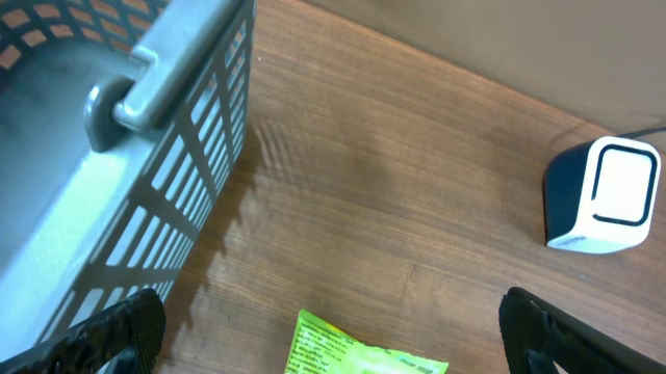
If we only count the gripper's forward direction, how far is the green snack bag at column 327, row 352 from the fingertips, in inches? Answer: 5.5 inches ahead.
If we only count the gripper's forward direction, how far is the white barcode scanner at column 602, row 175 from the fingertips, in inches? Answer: 10.1 inches ahead.
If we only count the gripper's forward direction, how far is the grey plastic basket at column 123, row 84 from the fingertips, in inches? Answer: 1.9 inches ahead.
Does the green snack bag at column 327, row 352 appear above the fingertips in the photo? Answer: No.
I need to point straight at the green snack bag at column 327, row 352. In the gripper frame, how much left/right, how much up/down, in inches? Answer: The in-plane displacement from the gripper axis to the green snack bag at column 327, row 352 amounts to 0.3 inches left and 7.9 inches down.
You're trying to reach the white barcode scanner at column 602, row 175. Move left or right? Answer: Going by the photo, right.
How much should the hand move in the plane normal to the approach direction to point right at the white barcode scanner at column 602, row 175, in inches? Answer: The gripper should go 11.2 inches right and 2.9 inches down.
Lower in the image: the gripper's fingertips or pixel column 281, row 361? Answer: In the image, pixel column 281, row 361 appears lower than the gripper's fingertips.
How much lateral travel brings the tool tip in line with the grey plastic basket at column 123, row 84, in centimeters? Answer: 7.3 centimeters left.
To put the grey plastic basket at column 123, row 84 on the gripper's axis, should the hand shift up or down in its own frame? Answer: For pointing at the grey plastic basket at column 123, row 84, the required vertical shift in the tool frame is up.
